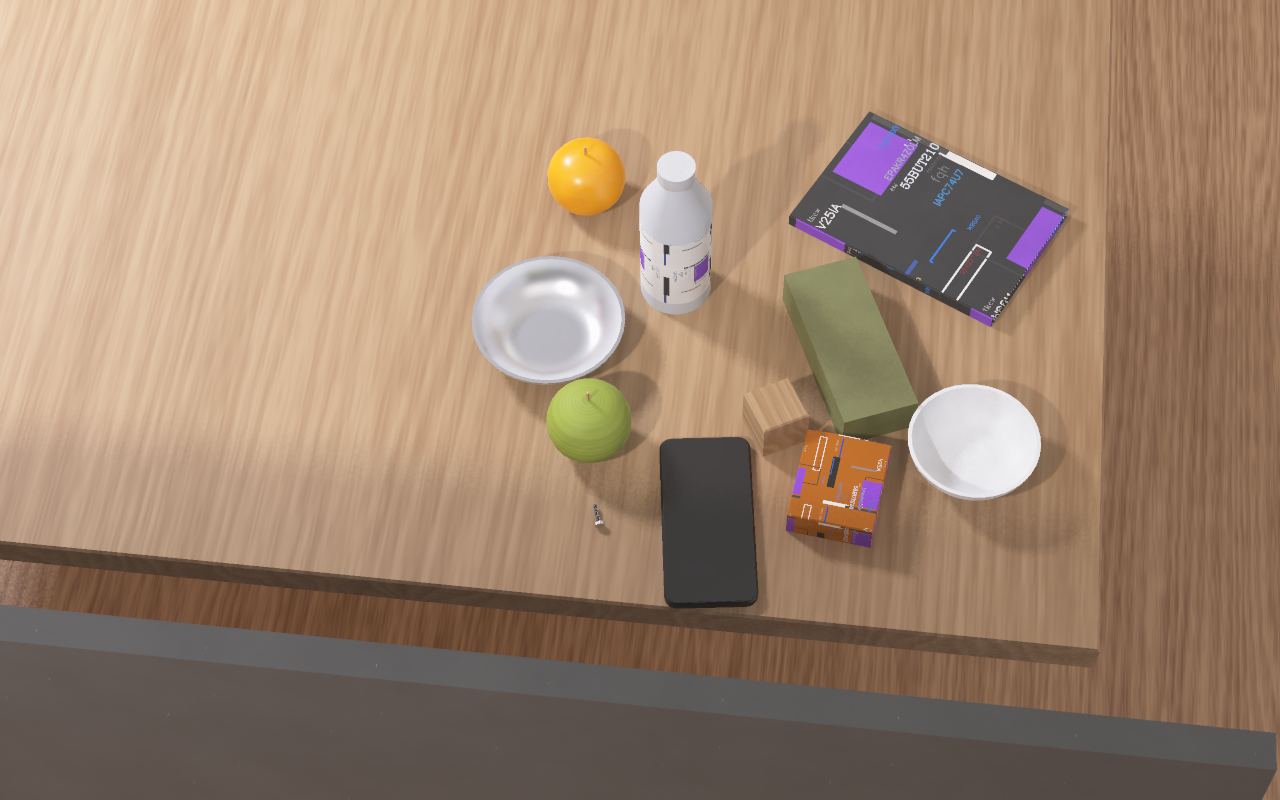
Using depth, how far is the book at x=929, y=218 from the block at x=849, y=350? Measure in meters. Answer: 0.17
How far are the bowl at x=548, y=320 and pixel x=825, y=210 from each other? Measure in meters. Answer: 0.25
what is distance between pixel x=1116, y=246 and pixel x=726, y=644
Measure in meters. Answer: 0.67
